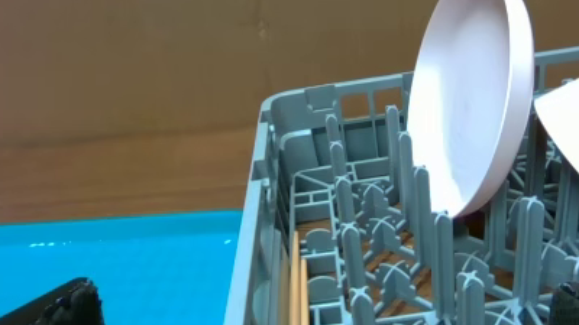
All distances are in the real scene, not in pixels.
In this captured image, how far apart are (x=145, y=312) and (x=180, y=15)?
14.96 inches

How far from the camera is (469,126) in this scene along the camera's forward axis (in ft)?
1.134

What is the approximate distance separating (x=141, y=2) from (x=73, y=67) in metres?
0.146

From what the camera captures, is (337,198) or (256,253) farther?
(337,198)

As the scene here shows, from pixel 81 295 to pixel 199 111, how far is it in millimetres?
585

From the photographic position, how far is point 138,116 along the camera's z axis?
685 millimetres

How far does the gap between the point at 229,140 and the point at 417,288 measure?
359 millimetres

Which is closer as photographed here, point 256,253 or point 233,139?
point 256,253

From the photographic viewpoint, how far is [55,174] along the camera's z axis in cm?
63.4

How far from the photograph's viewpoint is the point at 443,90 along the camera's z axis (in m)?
0.390

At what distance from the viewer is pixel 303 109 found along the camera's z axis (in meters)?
0.455

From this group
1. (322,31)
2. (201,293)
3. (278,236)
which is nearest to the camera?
(278,236)

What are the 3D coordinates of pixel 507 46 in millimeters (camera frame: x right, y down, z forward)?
(147, -78, 302)

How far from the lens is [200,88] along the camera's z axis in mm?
645

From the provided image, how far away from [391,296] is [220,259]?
157 millimetres

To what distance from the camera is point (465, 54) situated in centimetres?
36.3

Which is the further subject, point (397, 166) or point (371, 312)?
point (397, 166)

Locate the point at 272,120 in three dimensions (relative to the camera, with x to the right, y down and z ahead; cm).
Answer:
(-1.4, -3.9, 43.5)

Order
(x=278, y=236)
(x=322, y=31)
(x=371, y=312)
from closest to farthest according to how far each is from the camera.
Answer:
(x=371, y=312)
(x=278, y=236)
(x=322, y=31)

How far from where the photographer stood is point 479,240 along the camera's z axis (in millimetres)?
343

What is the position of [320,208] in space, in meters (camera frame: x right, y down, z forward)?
(0.029, 0.041, 0.427)

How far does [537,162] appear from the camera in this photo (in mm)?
341

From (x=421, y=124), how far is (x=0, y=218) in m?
0.471
